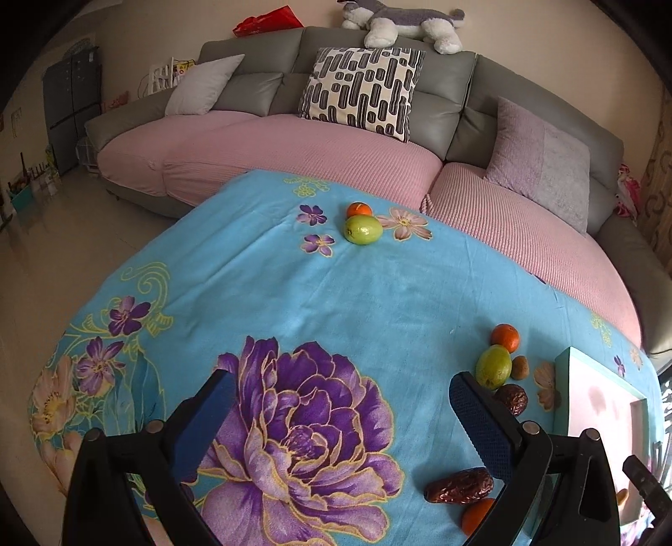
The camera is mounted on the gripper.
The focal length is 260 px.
Q1. What depth would a depth sensor at the camera report for the date at (x=458, y=485)?
A1. 14.2 centimeters

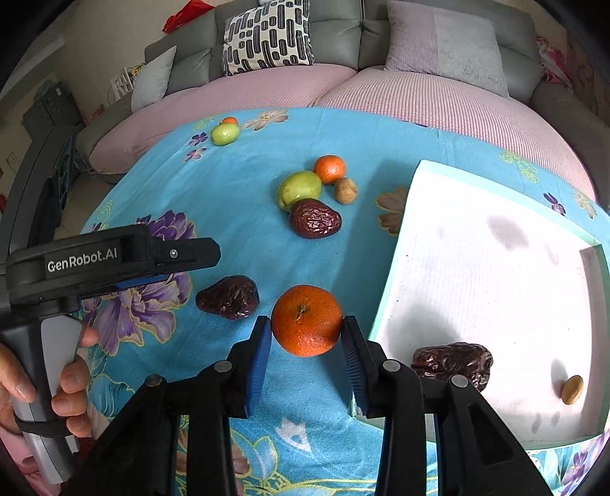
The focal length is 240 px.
Q2. What depth would a depth sensor at the camera report for the blue floral cloth at (x=237, y=213)?
A2. 24.2 centimeters

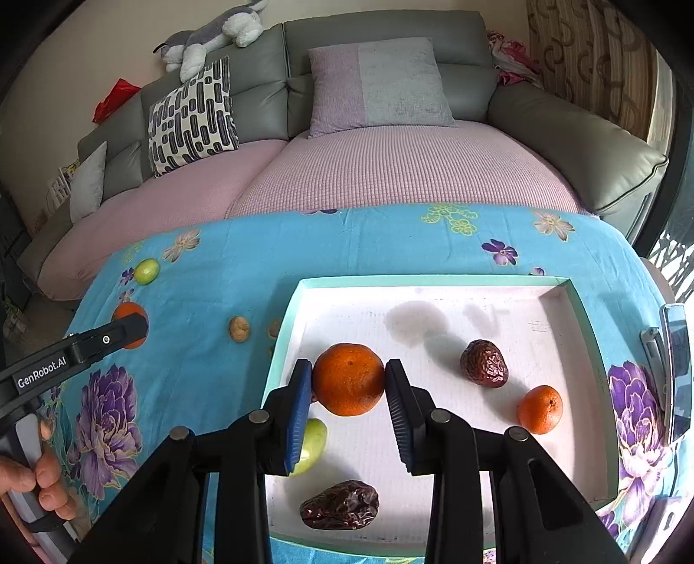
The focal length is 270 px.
Q3. What depth would a depth sensor at the camera report for the walnut at (x=239, y=329)?
A3. 25.6 centimeters

